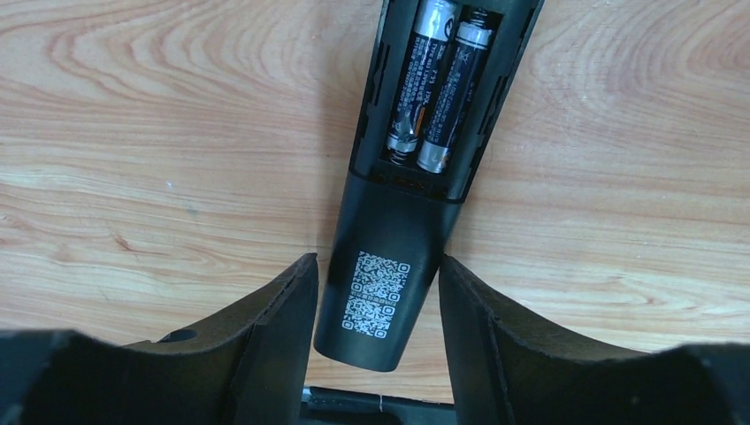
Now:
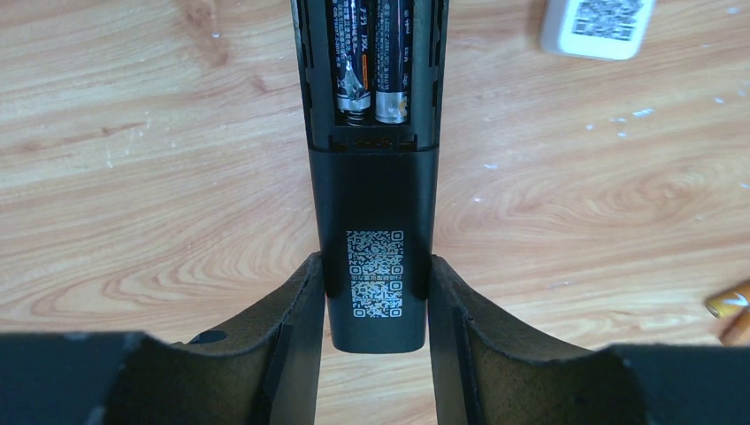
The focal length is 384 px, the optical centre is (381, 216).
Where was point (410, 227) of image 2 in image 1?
moved
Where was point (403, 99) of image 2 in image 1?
moved
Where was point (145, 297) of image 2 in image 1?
[113, 79]
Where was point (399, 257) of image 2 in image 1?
moved
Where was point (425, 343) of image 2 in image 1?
on the gripper
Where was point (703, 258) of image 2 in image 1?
out of view
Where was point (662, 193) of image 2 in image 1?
out of view
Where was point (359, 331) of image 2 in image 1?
on the gripper
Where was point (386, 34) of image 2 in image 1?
moved
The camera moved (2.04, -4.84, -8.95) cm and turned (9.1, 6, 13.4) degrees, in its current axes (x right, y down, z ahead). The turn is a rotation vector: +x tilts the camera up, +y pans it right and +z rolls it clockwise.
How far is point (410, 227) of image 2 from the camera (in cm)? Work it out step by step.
Match in image 1: it moved, so can't triangulate
Estimated depth: about 12.2 cm
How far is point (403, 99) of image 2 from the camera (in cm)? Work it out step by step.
Match in image 1: it moved, so can't triangulate
Estimated depth: about 10.3 cm
